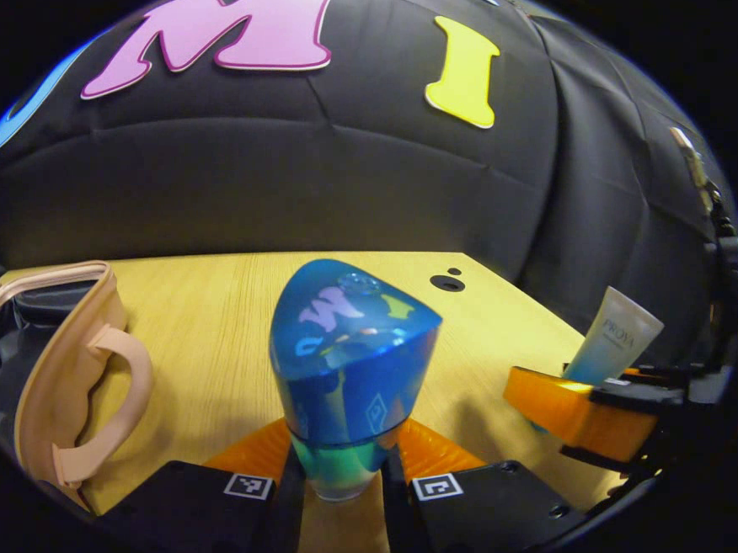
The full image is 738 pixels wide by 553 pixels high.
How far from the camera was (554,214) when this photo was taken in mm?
549

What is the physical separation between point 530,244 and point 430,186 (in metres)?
0.369

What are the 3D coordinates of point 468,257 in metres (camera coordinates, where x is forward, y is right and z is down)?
(0.571, 0.223, -0.050)

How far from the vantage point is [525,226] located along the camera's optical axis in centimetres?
57.0

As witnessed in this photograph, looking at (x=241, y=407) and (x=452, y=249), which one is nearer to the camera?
(x=241, y=407)

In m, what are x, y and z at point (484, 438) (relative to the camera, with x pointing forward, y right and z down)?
(0.165, 0.097, 0.143)

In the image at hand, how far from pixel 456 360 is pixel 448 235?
0.335 meters

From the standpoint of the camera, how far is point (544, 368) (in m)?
0.253

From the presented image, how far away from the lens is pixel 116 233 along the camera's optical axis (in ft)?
0.937

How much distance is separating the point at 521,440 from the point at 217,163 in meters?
0.486

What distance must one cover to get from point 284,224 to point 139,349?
0.313 m

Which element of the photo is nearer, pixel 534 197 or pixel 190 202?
pixel 190 202

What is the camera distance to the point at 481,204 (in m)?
0.492

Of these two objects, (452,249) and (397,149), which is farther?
(452,249)

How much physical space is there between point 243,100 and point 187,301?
30.3 cm

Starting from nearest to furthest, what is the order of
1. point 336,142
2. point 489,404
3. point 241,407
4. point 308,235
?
point 241,407 → point 489,404 → point 336,142 → point 308,235

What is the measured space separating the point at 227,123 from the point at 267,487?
0.396 metres

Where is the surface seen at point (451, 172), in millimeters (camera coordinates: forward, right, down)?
(428, 147, -208)

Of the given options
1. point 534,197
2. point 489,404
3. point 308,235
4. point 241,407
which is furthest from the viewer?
point 534,197

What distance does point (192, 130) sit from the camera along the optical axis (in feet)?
0.803

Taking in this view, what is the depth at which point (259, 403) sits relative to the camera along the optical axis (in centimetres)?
17.2

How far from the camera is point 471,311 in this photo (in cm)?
35.4

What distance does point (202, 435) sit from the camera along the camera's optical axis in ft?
0.425
